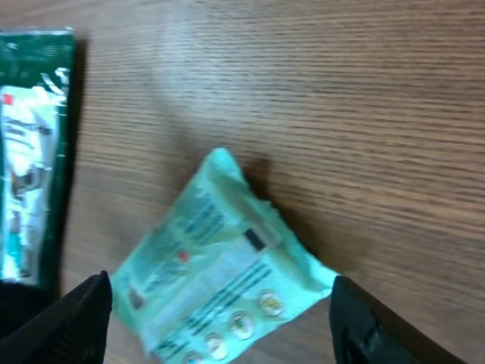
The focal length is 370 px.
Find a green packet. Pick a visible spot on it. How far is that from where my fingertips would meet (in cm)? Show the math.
Where the fingertips would meet: pixel (219, 293), depth ≈ 9.5 cm
Green packet: pixel (219, 276), depth ≈ 16.6 cm
Forward = object depth - fingertip depth = 16.6 - 9.5 = 7.1 cm
Right of the fingertips ≈ 0.0 cm
Down from the fingertips ≈ 1.8 cm
Total distance = sqrt(forward^2 + right^2 + down^2) = sqrt(7.1^2 + 0.0^2 + 1.8^2) = 7.3 cm
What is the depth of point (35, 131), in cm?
25.0
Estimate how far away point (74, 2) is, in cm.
24.5
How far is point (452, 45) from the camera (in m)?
0.139
